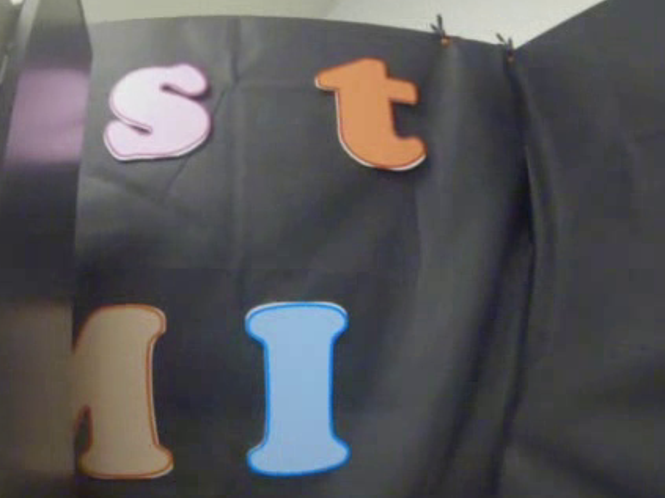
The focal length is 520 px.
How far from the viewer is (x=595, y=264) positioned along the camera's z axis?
0.80 metres

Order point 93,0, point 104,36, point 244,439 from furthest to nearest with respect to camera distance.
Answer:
point 93,0 → point 104,36 → point 244,439

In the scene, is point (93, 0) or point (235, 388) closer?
point (235, 388)

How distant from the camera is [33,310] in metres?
0.40

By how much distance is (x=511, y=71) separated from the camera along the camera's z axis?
1044 mm

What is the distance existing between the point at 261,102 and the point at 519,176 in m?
0.51

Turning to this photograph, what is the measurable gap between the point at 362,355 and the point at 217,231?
0.33m

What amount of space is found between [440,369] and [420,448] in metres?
0.15

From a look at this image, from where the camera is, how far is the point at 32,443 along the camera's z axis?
35.9 cm

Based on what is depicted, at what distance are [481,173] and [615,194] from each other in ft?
0.85

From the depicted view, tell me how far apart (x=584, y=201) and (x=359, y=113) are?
44.3 centimetres

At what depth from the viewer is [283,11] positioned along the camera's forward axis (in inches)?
87.93

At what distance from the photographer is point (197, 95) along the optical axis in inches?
33.95

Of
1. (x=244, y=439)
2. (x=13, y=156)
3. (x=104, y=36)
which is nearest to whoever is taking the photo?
(x=13, y=156)

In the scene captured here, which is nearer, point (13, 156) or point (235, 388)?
point (13, 156)

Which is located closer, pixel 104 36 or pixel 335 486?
pixel 335 486

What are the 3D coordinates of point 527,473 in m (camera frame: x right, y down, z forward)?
(0.383, 0.431, 0.796)

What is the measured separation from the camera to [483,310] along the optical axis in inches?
33.76

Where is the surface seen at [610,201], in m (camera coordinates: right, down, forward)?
(0.493, -0.116, 0.793)

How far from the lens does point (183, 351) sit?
29.14 inches

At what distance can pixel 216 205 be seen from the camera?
81.3cm

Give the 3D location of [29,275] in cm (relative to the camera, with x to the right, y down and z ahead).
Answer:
(-26.2, 1.8, 38.4)

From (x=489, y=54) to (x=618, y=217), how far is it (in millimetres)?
522
